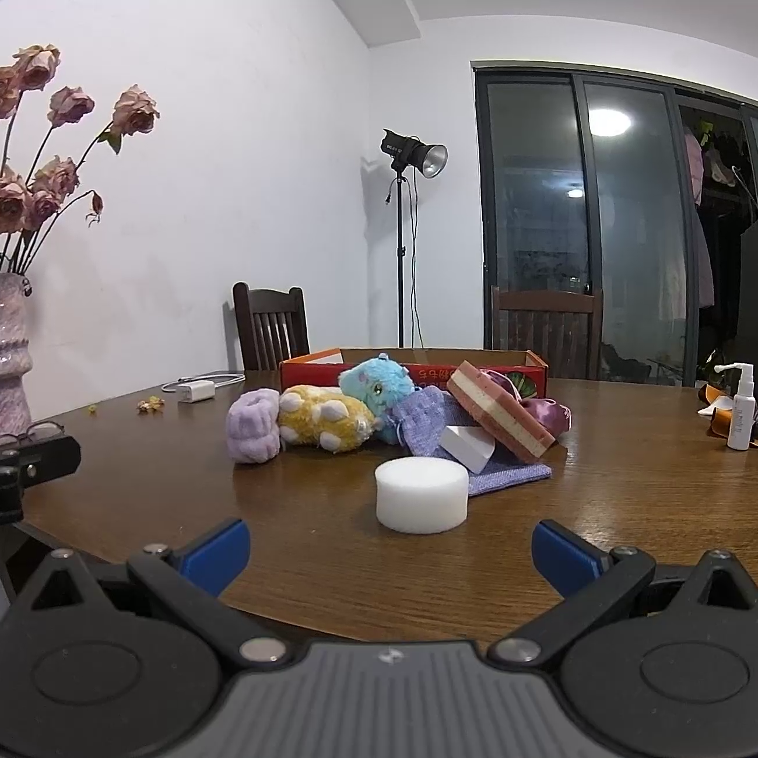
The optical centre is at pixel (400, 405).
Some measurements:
<question>Express the location of the striped sponge relative to the camera as a 3D vector in cm, with the axes being x right, y down, z forward.</question>
<answer>(8.3, -0.6, 32.8)</answer>
<question>If the camera's axes are x right, y down, z forward, what are the coordinates of the light blue plush relative to the camera, in cm?</question>
<answer>(-1.2, -3.8, 42.1)</answer>
